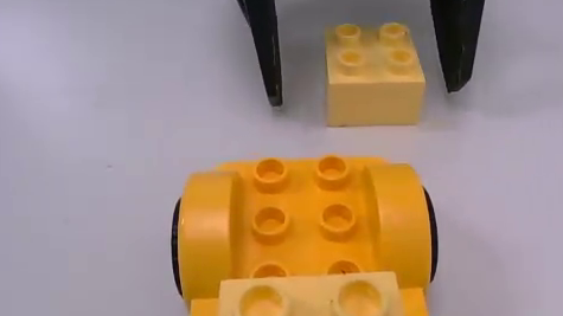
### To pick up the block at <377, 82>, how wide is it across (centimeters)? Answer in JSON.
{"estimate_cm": 3.2}

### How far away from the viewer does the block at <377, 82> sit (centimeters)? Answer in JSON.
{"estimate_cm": 15.3}

